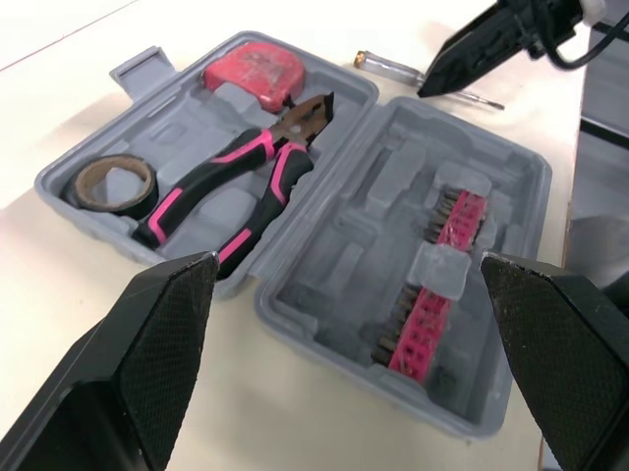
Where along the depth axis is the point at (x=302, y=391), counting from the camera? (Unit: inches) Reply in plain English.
The point at (x=302, y=391) has a depth from the camera of 7in.
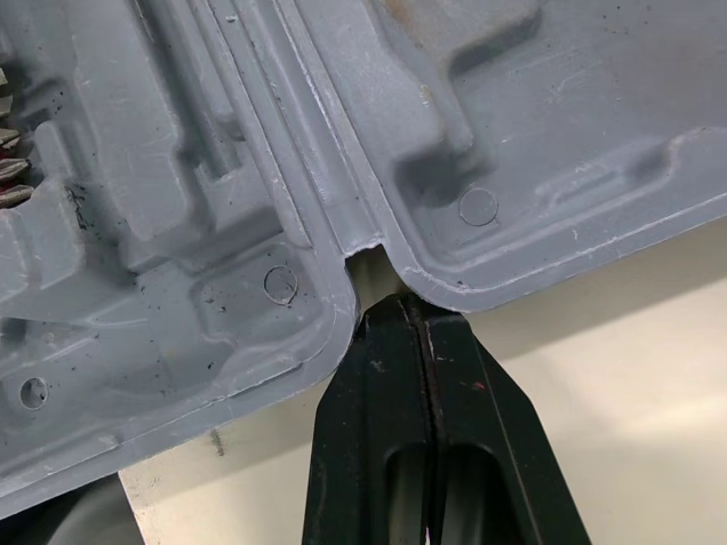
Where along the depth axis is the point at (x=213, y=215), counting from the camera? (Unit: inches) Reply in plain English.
The point at (x=213, y=215) has a depth from the camera of 4in.
